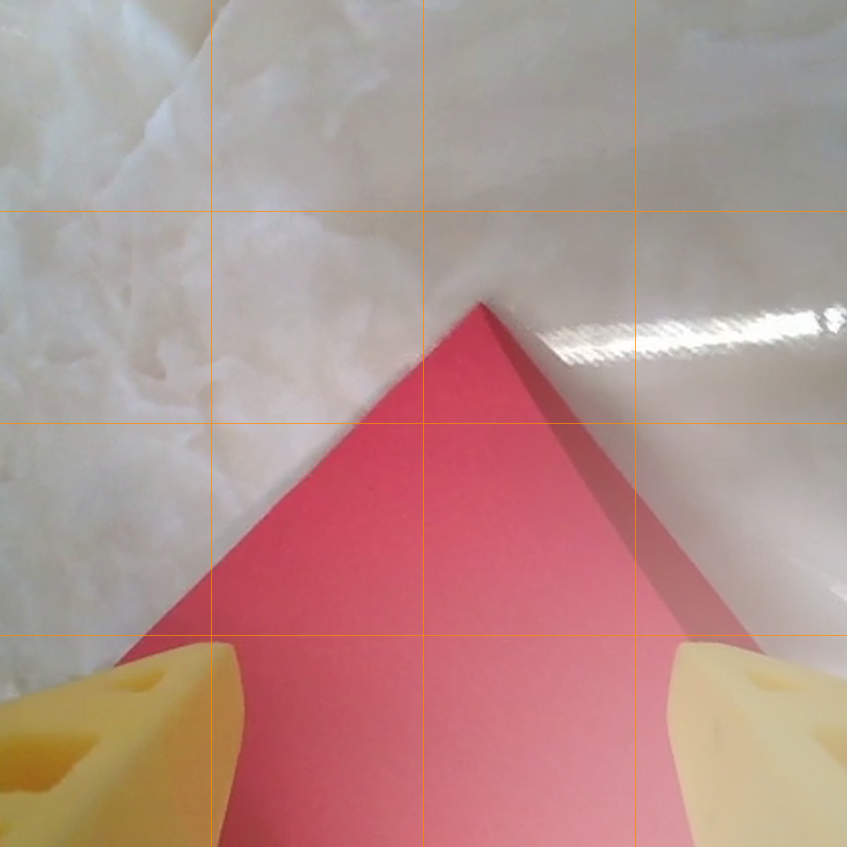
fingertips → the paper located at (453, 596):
51 mm.
